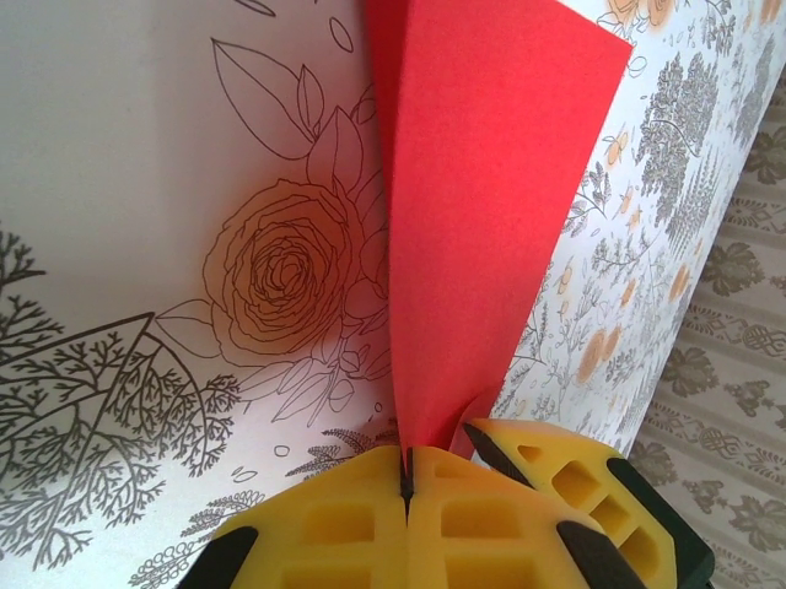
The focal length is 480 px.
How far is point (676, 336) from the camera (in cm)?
62.6
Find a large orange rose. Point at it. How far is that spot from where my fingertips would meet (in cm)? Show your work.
Where the fingertips would meet: at (406, 470), depth ≈ 9.4 cm
Large orange rose: at (283, 264), depth ≈ 10.0 cm
Forward = object depth - fingertip depth = 10.0 - 9.4 = 0.6 cm
Right of the fingertips ≈ -2.6 cm
Down from the fingertips ≈ -4.1 cm
Straight-line distance = sqrt(forward^2 + right^2 + down^2) = sqrt(0.6^2 + (-2.6)^2 + (-4.1)^2) = 4.9 cm
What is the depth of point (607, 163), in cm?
21.8
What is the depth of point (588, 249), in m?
0.239
